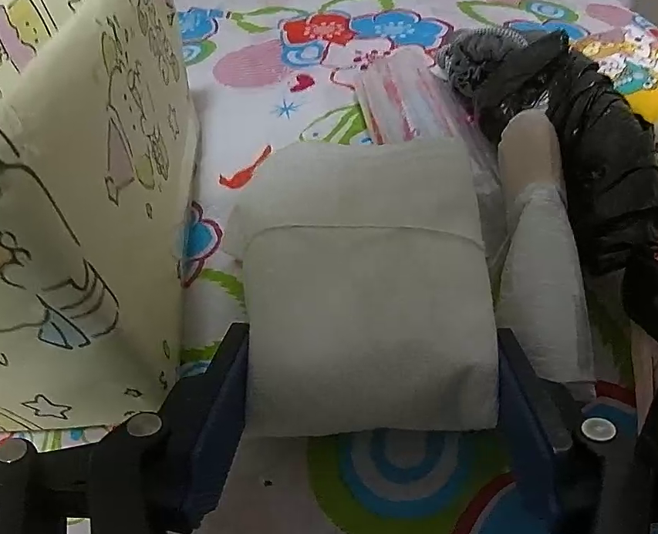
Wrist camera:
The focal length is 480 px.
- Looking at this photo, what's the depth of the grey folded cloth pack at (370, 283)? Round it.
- The grey folded cloth pack at (370, 283) sits about 11 centimetres away.
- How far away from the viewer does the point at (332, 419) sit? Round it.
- 11 centimetres or so.
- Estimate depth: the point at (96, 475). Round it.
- 7 centimetres, roughly.
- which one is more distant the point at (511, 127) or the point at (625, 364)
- The point at (511, 127) is more distant.
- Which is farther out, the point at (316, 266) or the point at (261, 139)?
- The point at (261, 139) is deeper.
